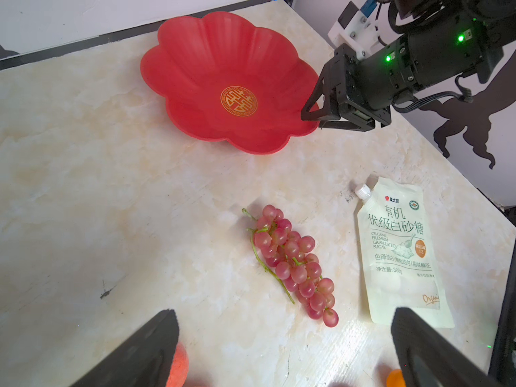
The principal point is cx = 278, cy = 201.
Operator: The gold emblem's position minus the fingertip position, in camera axes x right, y forward, z up, units of cm: what is it?
Robot: (-7.3, 28.0, 19.8)
